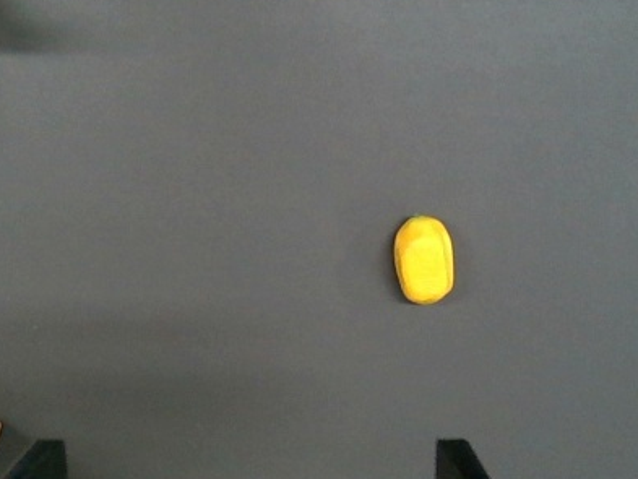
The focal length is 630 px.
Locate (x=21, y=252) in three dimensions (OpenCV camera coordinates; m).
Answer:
(-0.288, 0.013, 0.589)

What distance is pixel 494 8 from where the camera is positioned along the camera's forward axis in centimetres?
55.5

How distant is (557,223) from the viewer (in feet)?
1.939

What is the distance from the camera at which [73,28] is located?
0.552 metres

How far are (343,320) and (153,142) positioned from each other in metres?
0.246

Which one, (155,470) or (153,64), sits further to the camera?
(155,470)

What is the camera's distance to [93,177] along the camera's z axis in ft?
1.894

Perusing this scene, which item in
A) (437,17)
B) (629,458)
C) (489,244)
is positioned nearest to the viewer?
(437,17)

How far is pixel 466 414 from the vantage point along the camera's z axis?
625 millimetres

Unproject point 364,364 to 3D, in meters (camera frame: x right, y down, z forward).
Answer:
(0.044, 0.122, 0.614)

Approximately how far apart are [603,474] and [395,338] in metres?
0.254

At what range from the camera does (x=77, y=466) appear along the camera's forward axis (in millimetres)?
630

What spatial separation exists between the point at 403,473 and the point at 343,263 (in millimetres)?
225

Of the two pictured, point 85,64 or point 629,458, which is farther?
point 629,458

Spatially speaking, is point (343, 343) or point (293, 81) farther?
point (343, 343)

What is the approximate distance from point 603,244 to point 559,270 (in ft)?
0.151

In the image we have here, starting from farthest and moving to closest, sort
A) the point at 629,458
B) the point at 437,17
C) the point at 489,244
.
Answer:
1. the point at 629,458
2. the point at 489,244
3. the point at 437,17

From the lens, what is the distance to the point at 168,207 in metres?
0.583

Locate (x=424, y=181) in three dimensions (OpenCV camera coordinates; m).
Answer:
(0.096, -0.054, 0.582)

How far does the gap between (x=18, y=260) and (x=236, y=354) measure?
0.230 meters

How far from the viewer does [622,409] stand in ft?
2.053

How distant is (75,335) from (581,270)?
0.491m

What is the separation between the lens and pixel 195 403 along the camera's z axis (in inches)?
24.37
